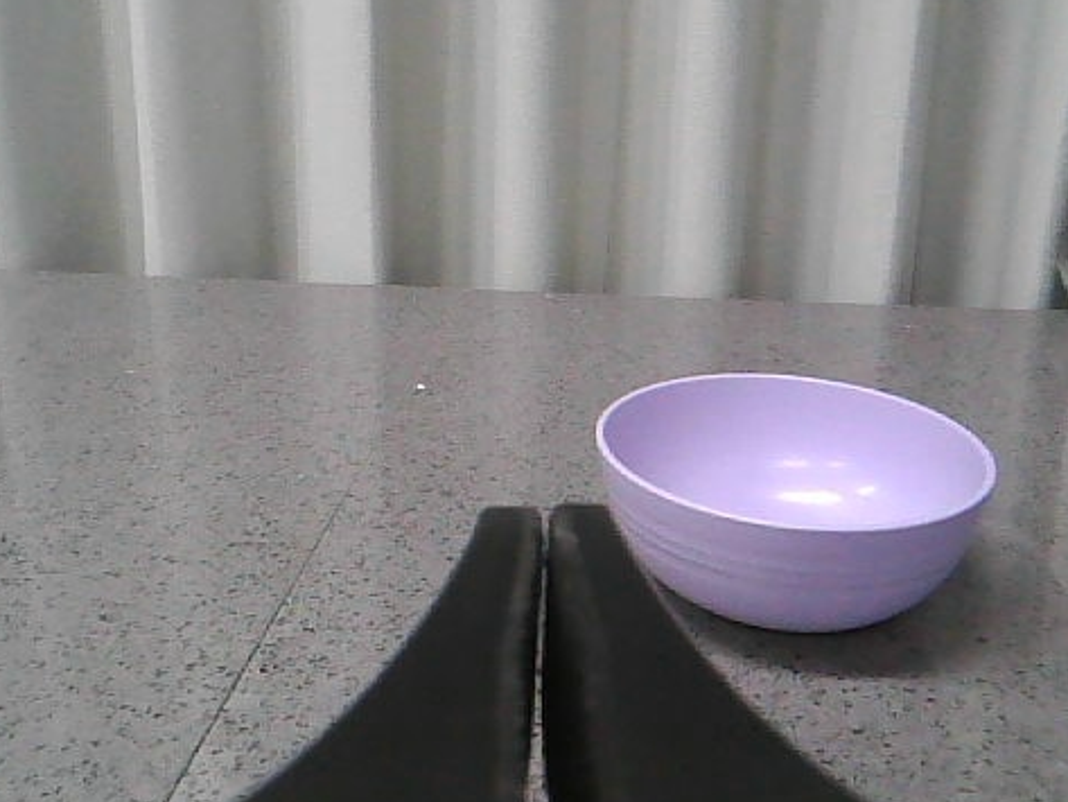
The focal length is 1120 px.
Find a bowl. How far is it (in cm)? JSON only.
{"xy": [798, 502], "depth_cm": 43.7}
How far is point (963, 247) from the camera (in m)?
0.815
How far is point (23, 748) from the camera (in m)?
0.322
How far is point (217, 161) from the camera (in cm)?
82.2
